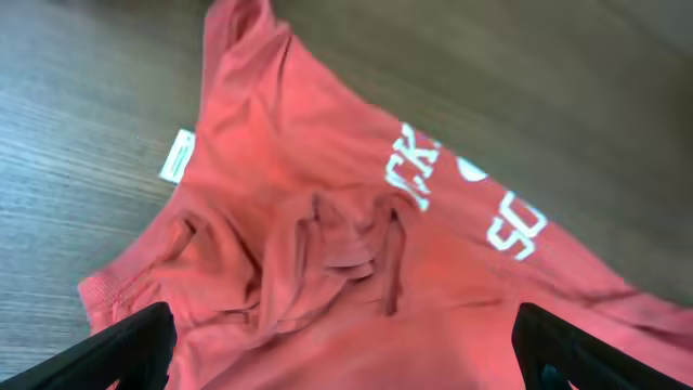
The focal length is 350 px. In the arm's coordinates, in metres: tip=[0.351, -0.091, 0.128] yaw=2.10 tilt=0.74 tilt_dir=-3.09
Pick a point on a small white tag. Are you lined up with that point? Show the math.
Small white tag: at (177, 155)
Where the gripper would land if lowered vertically: (261, 286)
Error right in the image ≈ -0.055 m
Error up in the image ≈ 0.080 m
Image right, in the arm's axes = (cos(yaw), sin(yaw)) = (cos(2.10), sin(2.10)) = (-0.505, 0.863)
Image up, in the arm's axes = (-sin(yaw), cos(yaw)) = (-0.863, -0.505)
Move = error right × image right + error up × image up = -0.055 × (-0.505, 0.863) + 0.080 × (-0.863, -0.505) = (-0.041, -0.088) m
New position = tip + move = (0.351, -0.091) + (-0.041, -0.088) = (0.310, -0.179) m
Distance to move = √((-0.041)² + (-0.088)²) = 0.097 m
Lined up (within 0.02 m)? 0.097 ≥ 0.02, so no
